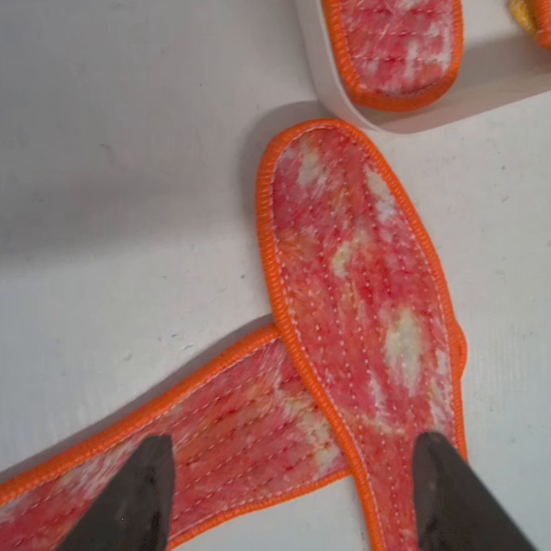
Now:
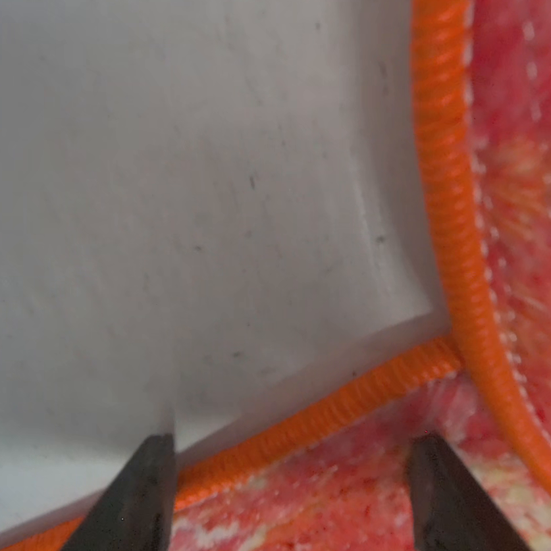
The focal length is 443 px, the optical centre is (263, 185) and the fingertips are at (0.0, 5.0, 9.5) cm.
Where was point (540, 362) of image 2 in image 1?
[304, 322]
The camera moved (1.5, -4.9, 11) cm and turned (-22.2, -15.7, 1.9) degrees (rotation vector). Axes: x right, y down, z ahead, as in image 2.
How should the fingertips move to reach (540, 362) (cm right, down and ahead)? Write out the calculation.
Match in image 1: (304, 322)
Lens distortion: small
Without the rotation = (304, 322) rotated by (22.2, 15.7, -1.9) degrees = (432, 145)
Parallax in y = 145 - 362 = -217 px
Pixels from centre = 145 - 185 = -40 px
Depth = (focal length * move down - pixels from centre * move ahead) / parallax = (443 * (-4.9) - (-40) * 11) / (-217) = (-2170.7 - (-440)) / (-217) = -1730.7 / (-217) = 8.0 cm
Right of the camera ~ 5.0 cm
Down from the camera ~ 3.0 cm
From the fingertips = (right, down, depth) - fingertips = (5.0, 3.0, 8.0) - (0.0, 5.0, 9.5) = (5.0, -2.0, -1.5) cm
Is that point where the fingertips would close? no
